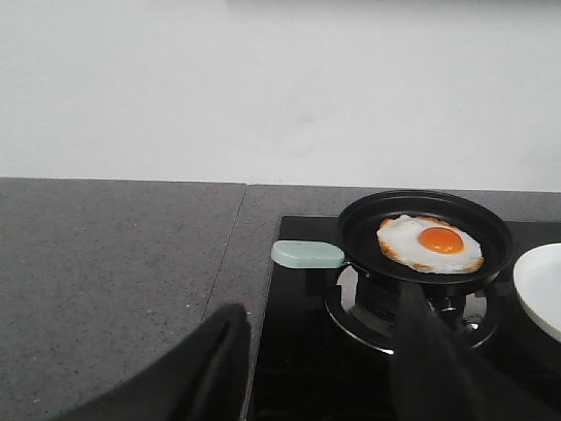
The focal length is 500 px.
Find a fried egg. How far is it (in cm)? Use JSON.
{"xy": [427, 245], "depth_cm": 47.7}
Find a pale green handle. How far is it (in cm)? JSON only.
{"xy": [287, 253], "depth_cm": 39.2}
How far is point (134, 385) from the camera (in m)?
0.080
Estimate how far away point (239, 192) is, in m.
0.737
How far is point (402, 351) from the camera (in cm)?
12.0
